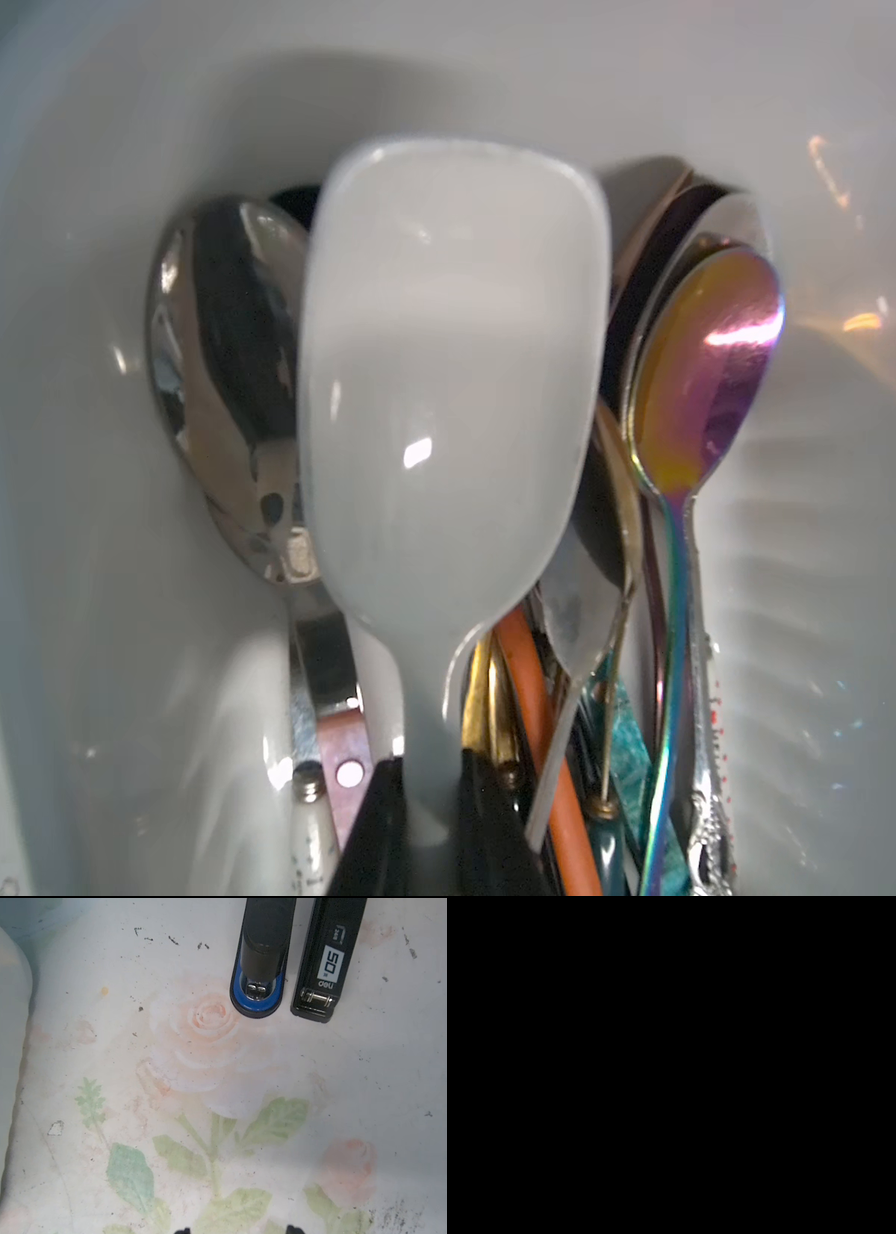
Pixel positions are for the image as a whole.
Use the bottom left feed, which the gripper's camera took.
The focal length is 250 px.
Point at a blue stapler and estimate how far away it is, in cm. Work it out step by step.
Pixel: (262, 963)
Edge pixels: (240, 936), (289, 944)
Span in pixels = √((289 - 240)² + (944 - 936)²) = 50 px
Real span ≈ 2.9 cm
Distance = focal length · real span / span in pixels = 250 · 2.9 / 50 = 14.5 cm
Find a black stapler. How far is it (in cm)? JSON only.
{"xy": [327, 954], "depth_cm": 16.6}
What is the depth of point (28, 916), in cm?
21.0
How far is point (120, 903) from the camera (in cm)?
21.1
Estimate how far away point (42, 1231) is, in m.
0.181
